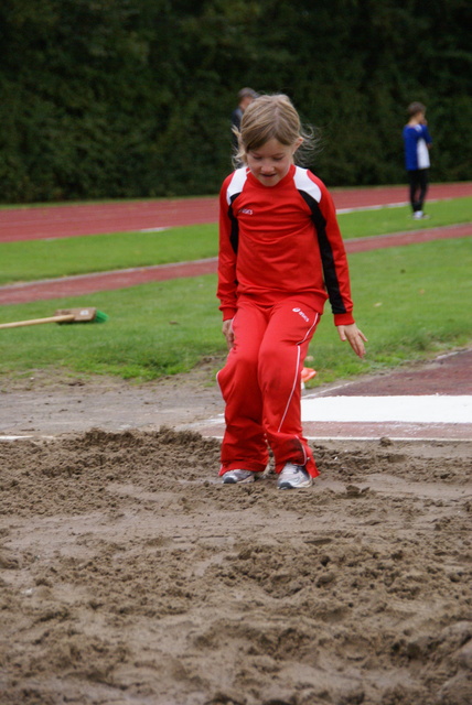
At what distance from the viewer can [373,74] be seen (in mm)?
72875

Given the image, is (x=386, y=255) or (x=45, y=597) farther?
(x=386, y=255)

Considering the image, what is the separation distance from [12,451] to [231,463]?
141cm

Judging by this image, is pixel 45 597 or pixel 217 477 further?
pixel 217 477

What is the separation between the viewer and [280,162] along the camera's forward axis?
900 cm

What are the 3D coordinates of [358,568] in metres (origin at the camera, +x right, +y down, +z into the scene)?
(0.40, 0.71, 6.60)

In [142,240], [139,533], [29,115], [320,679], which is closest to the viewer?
[320,679]

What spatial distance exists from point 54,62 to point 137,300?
3828 cm

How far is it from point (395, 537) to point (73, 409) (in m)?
5.42

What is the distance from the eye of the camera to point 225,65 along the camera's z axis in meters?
65.9

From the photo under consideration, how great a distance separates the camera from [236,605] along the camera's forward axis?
6.16 metres

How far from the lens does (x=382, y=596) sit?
620 cm

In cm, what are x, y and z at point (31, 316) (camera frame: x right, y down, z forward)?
(-192, -34, 1877)

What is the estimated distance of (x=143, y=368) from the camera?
14562mm

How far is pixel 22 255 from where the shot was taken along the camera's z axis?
3083 centimetres

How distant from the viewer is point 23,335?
55.8ft

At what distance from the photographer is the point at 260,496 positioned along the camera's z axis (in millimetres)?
8594

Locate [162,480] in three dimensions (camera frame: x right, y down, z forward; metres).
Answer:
(-0.33, 0.58, 9.11)

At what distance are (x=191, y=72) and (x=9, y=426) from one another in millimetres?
54304

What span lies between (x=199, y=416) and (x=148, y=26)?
168ft

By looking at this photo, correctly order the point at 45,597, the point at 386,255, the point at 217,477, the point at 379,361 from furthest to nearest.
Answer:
the point at 386,255 → the point at 379,361 → the point at 217,477 → the point at 45,597

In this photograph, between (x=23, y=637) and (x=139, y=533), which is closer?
(x=23, y=637)

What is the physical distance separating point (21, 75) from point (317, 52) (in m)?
16.2
